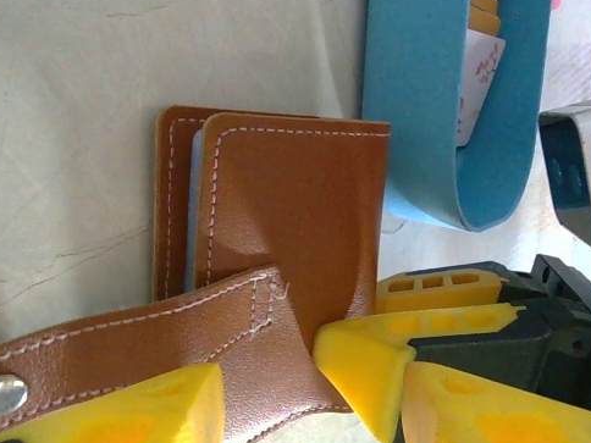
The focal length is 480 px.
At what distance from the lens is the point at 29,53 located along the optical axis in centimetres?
9.9

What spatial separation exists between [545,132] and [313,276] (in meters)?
0.091

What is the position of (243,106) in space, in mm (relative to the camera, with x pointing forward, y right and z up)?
(146, -16, 35)

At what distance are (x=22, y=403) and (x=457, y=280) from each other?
0.476 ft

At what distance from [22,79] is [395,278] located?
144 millimetres

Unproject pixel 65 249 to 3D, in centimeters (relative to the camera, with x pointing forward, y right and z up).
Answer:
(11.2, -5.3, -0.6)

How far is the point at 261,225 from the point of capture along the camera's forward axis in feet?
0.436

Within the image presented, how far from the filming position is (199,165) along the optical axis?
11.7cm

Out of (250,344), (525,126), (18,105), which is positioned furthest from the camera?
(525,126)

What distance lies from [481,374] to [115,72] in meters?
0.125

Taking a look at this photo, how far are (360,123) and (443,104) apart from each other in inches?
1.44

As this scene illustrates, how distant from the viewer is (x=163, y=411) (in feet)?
0.235

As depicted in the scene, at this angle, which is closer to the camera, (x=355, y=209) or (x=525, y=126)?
(x=355, y=209)

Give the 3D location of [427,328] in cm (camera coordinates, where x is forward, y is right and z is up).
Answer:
(14.8, 4.1, -3.3)

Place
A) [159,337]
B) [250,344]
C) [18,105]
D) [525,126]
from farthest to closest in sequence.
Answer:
[525,126], [250,344], [159,337], [18,105]

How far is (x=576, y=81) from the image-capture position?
47.4 cm

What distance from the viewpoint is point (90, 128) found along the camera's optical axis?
0.367 ft

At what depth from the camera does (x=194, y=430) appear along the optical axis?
0.074 meters

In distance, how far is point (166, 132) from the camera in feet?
0.397

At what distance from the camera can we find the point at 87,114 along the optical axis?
0.111 metres

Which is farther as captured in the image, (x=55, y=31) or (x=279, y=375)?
(x=279, y=375)

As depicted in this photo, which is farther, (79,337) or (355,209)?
(355,209)

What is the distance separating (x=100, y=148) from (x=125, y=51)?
24mm
